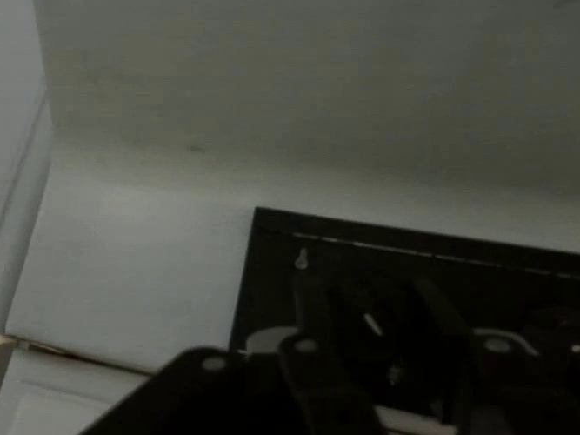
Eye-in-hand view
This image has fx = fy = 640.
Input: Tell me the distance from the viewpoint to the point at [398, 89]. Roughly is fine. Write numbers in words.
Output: sixteen centimetres
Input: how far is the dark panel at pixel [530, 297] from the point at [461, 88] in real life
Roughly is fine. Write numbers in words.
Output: six centimetres
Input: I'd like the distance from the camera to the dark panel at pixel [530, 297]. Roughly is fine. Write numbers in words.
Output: seventeen centimetres
